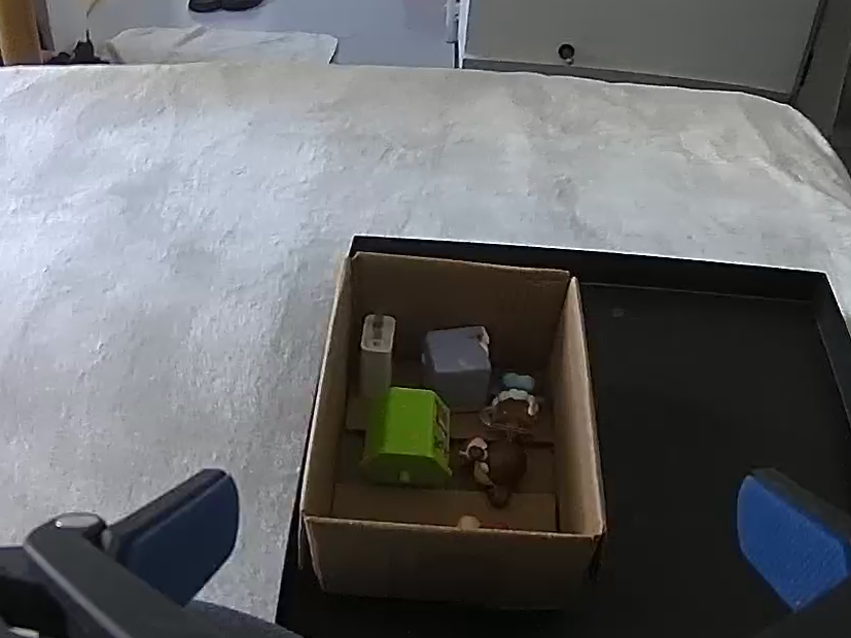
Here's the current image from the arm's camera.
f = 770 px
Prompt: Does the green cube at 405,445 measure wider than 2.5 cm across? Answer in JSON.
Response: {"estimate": true}

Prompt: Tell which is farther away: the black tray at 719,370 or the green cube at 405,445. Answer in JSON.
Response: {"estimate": "black tray"}

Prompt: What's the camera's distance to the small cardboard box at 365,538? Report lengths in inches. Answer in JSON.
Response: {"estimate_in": 13.1}

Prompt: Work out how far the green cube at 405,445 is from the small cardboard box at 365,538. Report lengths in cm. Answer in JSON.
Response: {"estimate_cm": 8.2}

